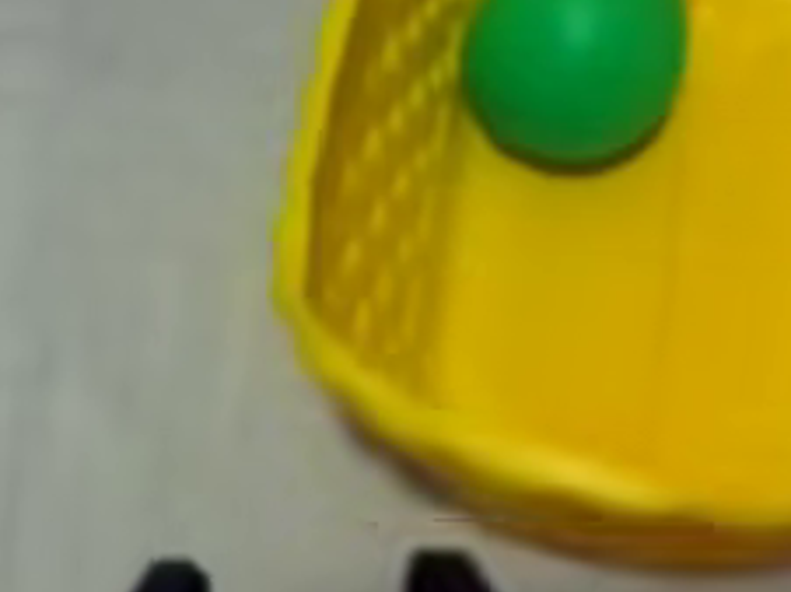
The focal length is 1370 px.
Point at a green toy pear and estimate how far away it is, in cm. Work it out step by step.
Location: (572, 43)
Edges: (463, 47), (684, 47)
Apparent size = 684 - 463 = 221 px
Actual size ≈ 6.1 cm
Distance from the camera = focal length · actual size / apparent size = 1370 · 6.1 / 221 = 37.8 cm
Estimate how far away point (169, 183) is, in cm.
39.9
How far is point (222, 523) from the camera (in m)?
0.359
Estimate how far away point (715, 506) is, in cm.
24.3
